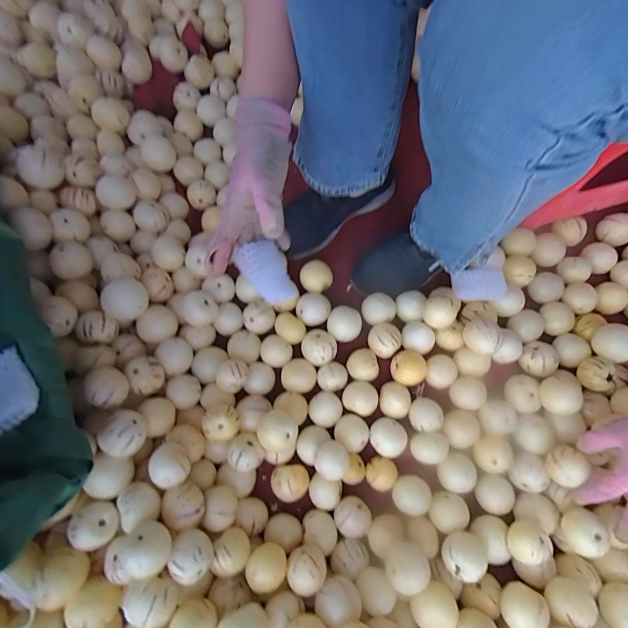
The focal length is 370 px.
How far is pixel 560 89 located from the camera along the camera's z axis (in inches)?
6.63

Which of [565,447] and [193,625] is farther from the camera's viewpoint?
[565,447]

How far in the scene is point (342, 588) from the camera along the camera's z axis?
43.4cm

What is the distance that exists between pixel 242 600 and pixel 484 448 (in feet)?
1.17

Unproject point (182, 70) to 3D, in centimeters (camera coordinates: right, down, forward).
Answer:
(-23.5, -43.7, 65.5)

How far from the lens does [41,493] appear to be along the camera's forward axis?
1.035ft

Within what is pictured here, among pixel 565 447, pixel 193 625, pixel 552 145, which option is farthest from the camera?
pixel 565 447

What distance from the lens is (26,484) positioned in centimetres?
31.6

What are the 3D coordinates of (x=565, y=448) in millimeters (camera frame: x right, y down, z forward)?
(316, 169, 464)

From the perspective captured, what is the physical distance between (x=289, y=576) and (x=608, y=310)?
1.896 ft

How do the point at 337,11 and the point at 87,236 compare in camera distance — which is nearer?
the point at 337,11

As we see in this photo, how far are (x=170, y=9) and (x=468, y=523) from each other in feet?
3.34

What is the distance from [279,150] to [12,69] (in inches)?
24.60

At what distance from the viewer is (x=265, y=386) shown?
21.33 inches

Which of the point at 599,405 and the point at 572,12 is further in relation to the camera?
the point at 599,405

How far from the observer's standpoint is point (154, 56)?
2.144 ft

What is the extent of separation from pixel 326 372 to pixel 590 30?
43.6cm

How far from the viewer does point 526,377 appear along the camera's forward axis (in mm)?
518

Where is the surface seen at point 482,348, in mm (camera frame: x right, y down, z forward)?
(228, 46, 498)

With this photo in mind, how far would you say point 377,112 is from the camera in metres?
0.37

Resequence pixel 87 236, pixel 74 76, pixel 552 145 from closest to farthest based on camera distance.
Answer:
pixel 552 145 → pixel 87 236 → pixel 74 76

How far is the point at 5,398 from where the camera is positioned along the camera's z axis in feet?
1.11

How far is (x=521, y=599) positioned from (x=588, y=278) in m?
0.44
